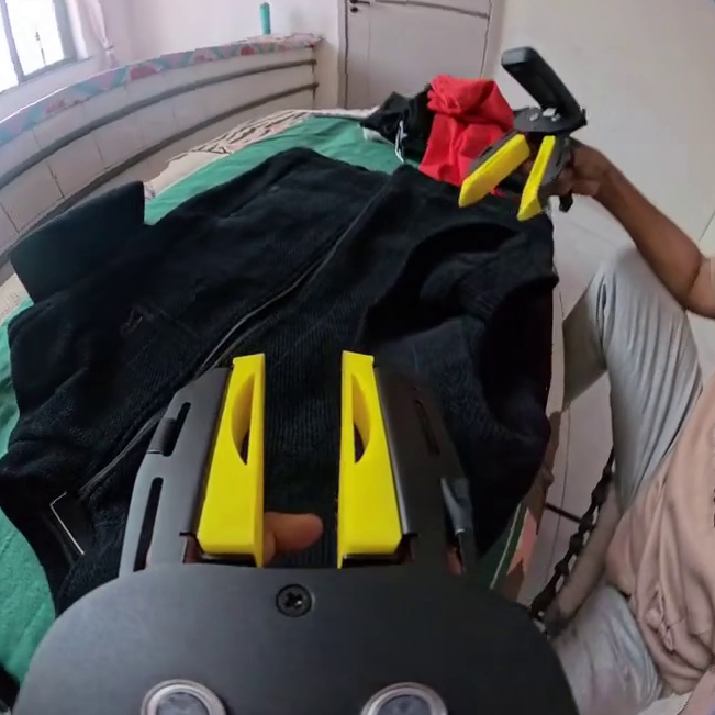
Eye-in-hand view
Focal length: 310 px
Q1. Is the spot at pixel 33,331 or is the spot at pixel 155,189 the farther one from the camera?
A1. spot at pixel 155,189

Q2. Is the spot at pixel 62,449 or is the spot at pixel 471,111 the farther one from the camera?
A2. spot at pixel 471,111

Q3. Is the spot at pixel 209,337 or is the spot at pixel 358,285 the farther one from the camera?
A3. spot at pixel 358,285

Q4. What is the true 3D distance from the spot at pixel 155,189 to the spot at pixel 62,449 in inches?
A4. 30.5

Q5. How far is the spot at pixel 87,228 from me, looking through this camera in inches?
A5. 14.4

